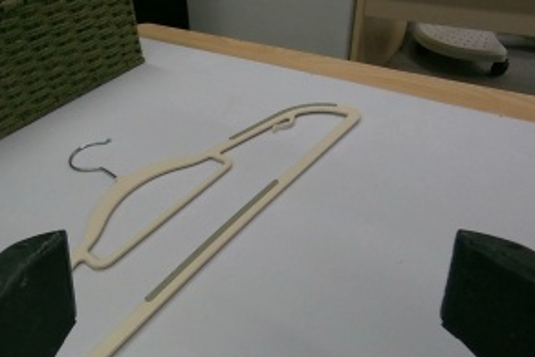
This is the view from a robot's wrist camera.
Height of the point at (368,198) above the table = 0 millimeters.
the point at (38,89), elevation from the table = 31 millimeters.
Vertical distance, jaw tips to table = 131 millimeters.
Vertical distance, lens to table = 215 millimeters.
